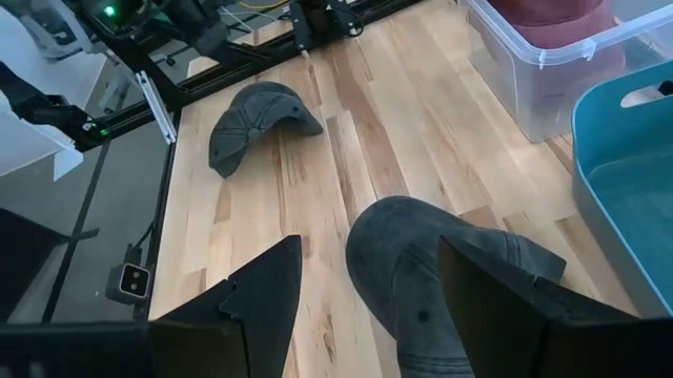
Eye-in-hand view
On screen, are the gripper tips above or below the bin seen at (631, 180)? Below
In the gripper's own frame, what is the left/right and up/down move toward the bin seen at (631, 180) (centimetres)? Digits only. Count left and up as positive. -29.5, -6.1
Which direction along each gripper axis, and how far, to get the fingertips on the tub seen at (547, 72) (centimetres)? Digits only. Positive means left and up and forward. -18.0, 4.7, 23.7
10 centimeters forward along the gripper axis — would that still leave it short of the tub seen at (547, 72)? Yes
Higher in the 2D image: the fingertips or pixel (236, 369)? The fingertips
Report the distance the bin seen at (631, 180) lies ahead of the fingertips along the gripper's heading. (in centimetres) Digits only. 24.2
